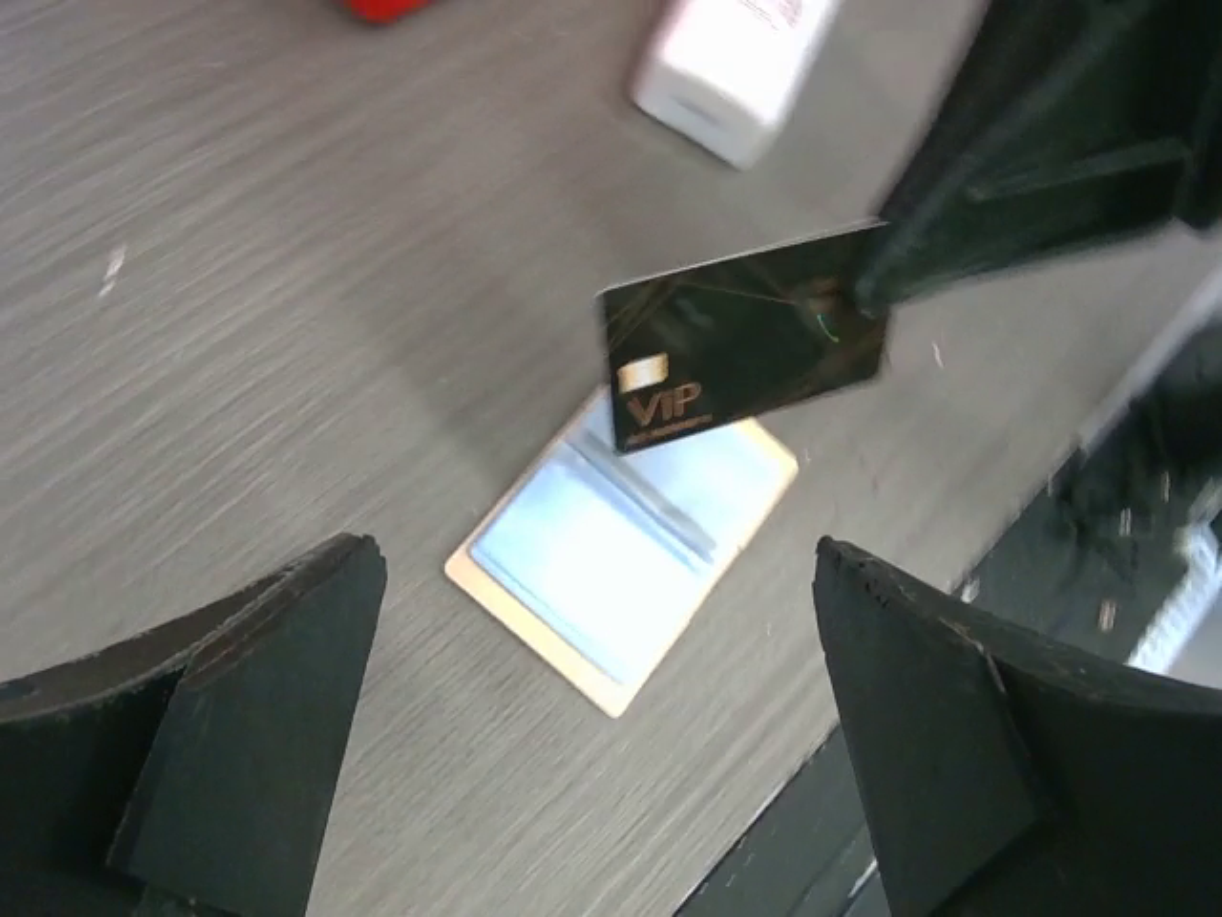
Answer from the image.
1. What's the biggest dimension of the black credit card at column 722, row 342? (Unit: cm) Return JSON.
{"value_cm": 6.9}
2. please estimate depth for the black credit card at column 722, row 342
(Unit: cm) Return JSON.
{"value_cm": 19.3}
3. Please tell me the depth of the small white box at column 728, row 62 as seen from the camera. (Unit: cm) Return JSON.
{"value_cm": 37.8}
